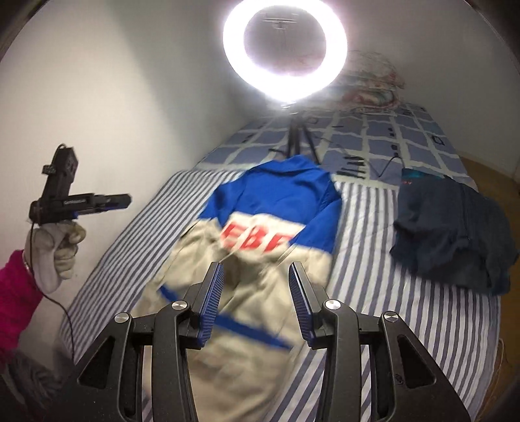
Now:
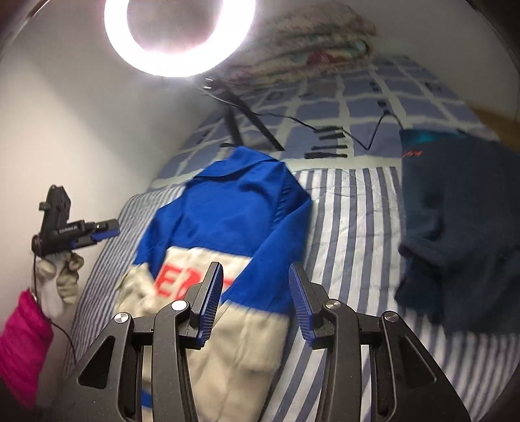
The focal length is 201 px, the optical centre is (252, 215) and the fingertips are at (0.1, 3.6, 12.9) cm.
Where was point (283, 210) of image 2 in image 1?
[326, 200]
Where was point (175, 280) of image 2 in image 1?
[240, 235]
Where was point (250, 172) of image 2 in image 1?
[304, 173]
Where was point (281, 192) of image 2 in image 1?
[326, 190]
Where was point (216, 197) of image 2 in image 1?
[274, 185]
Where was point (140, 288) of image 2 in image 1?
[213, 235]
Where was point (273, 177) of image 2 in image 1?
[322, 180]
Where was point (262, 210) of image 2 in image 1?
[311, 199]
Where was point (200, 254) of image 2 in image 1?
[265, 219]
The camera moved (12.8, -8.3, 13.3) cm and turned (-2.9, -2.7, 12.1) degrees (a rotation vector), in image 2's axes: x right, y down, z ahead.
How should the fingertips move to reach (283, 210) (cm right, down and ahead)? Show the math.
Same point in image 1: (326, 200)
Lens distortion: too large to triangulate
Depth ≈ 28.4 cm
Right of the camera = (x − centre x) × depth / focal length = (283 − 252) × 28.4 / 201 = 4.4 cm
Down from the camera = (y − centre y) × depth / focal length = (210 − 215) × 28.4 / 201 = -0.7 cm
Offset = (right, down, depth) − fingertips = (4.4, -0.7, 28.4) − (0.1, 3.6, 12.9) = (4.3, -4.3, 15.5) cm
Is that point where the fingertips would close? no
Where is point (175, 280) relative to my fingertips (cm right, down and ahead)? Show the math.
Same point in image 1: (240, 235)
Lens distortion: too large to triangulate
Depth ≈ 29.7 cm
Right of the camera ≈ -12.6 cm
Down from the camera ≈ 10.5 cm
Offset = (right, down, depth) − fingertips = (-12.6, 10.5, 29.7) − (0.1, 3.6, 12.9) = (-12.7, 6.9, 16.8) cm
Is that point where the fingertips would close? no
